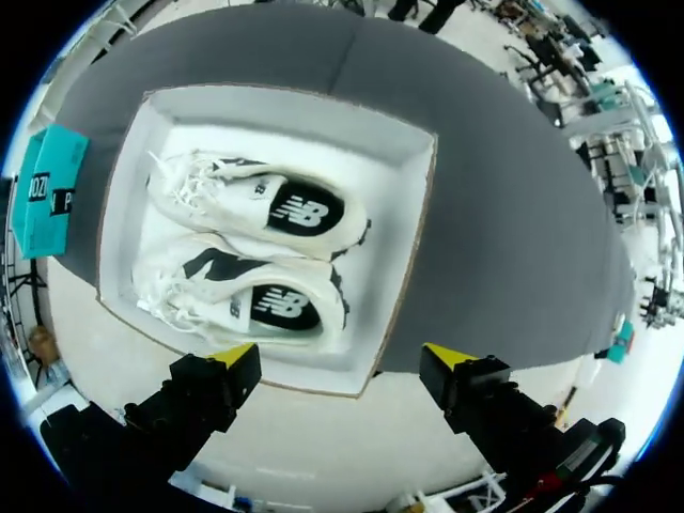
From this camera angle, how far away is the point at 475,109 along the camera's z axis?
30.3 centimetres

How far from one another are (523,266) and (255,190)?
1.571 feet

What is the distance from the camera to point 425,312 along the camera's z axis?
1.071 feet

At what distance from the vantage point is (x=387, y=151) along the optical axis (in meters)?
0.263

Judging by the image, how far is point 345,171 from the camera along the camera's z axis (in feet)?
0.932

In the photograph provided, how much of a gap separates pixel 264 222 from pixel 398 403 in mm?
384

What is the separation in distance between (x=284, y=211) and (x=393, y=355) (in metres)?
0.264

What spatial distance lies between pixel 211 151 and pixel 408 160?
276 millimetres

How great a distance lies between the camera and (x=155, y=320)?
0.609ft

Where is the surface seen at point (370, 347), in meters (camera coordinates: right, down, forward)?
(0.029, 0.092, 0.231)

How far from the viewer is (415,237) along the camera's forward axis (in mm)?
203

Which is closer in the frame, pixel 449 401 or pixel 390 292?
pixel 449 401

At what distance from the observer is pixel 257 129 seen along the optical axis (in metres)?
0.259

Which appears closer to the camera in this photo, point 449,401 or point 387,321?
point 449,401

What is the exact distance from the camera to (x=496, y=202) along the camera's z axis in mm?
326

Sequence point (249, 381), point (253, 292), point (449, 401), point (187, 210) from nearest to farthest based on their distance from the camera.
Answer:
1. point (449, 401)
2. point (249, 381)
3. point (187, 210)
4. point (253, 292)

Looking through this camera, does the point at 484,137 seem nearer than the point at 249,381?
No

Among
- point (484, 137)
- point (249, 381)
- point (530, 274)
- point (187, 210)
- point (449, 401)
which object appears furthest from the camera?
point (530, 274)

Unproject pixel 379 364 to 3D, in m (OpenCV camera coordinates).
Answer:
(0.058, 0.161, 0.328)

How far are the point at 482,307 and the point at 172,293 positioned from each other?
46.4 centimetres

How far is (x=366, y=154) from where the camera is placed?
0.927 feet

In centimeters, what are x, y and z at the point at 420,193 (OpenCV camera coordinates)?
(7.5, -6.7, 20.4)

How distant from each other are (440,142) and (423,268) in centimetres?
20.6
